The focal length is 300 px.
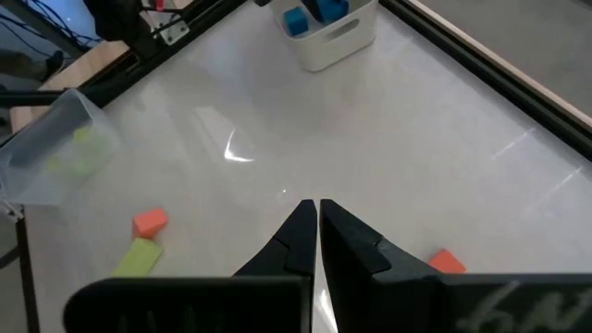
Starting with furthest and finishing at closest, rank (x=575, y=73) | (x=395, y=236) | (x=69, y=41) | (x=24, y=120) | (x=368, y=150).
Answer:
(x=69, y=41), (x=575, y=73), (x=24, y=120), (x=368, y=150), (x=395, y=236)

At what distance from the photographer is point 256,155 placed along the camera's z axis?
454mm

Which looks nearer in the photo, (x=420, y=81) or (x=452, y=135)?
(x=452, y=135)

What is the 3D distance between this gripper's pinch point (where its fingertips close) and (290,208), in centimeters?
30.2

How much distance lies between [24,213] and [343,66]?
2.067 ft

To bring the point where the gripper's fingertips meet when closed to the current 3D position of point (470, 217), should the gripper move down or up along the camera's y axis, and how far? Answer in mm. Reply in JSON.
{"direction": "down", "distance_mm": 42}

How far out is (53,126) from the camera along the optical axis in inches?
21.75

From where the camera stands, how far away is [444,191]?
1.182 ft

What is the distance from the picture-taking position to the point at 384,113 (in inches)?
16.49

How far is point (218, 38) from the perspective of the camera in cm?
57.5

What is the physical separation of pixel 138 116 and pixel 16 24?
1.398m

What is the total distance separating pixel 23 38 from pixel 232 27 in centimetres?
152.4

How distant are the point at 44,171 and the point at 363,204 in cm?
54.0

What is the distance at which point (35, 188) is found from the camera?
50.8cm

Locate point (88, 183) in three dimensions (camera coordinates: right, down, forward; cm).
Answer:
(-36.6, 3.4, 53.3)

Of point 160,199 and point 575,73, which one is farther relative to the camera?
point 575,73

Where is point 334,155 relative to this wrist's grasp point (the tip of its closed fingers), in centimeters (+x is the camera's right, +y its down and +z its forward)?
(4.5, -3.0, 30.8)

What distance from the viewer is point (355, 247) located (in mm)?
70

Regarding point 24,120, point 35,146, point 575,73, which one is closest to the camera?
point 35,146

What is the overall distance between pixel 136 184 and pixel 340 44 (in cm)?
39.5

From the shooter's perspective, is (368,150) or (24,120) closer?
(368,150)

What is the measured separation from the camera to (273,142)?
454 mm

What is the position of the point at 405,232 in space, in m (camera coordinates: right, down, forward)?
(0.132, 0.081, 0.356)

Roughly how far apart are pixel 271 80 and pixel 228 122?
0.326ft

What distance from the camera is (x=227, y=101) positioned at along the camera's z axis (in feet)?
1.674

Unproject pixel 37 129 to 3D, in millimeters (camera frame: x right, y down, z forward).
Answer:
(-472, -65, 550)

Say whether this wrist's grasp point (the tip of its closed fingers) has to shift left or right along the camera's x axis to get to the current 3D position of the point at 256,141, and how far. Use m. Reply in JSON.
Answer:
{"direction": "left", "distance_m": 0.068}
